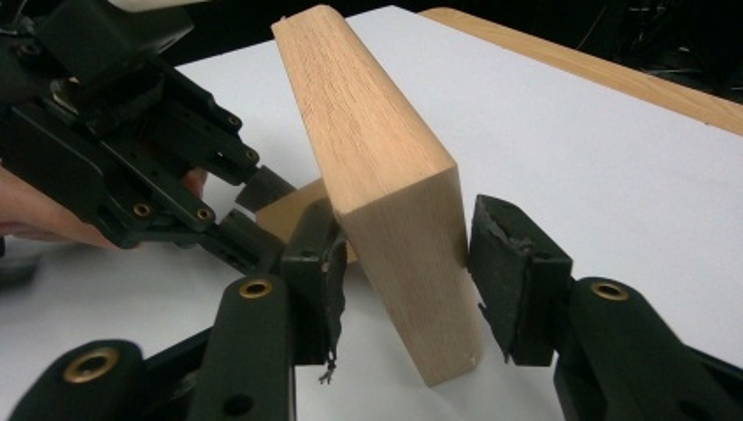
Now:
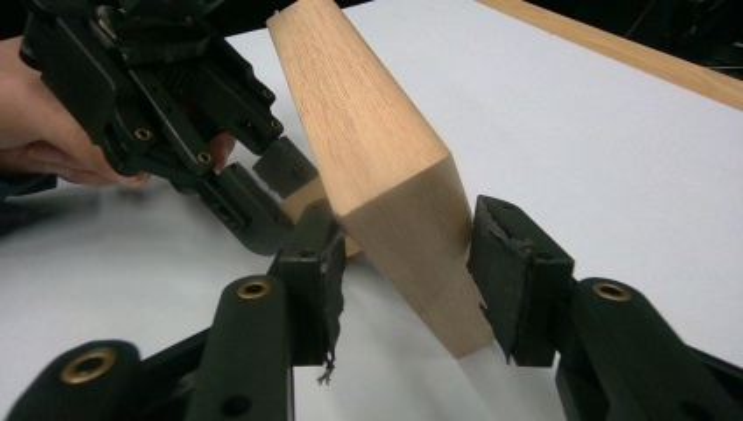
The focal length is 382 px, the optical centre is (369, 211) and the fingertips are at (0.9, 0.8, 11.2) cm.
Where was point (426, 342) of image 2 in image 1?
[403, 369]
